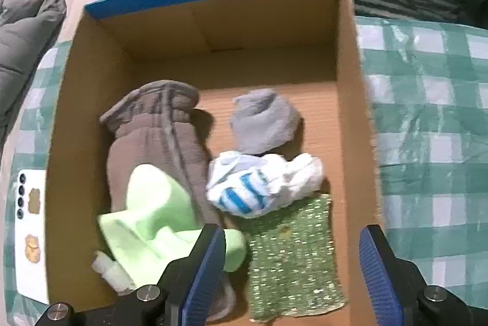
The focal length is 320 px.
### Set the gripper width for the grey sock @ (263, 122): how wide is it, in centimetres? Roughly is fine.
6

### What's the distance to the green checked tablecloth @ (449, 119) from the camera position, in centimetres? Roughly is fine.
29

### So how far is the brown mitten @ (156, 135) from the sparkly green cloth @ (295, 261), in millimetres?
155

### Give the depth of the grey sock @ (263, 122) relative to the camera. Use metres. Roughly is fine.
0.26

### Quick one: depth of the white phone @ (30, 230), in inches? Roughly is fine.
11

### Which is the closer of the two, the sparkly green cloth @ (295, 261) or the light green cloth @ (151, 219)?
light green cloth

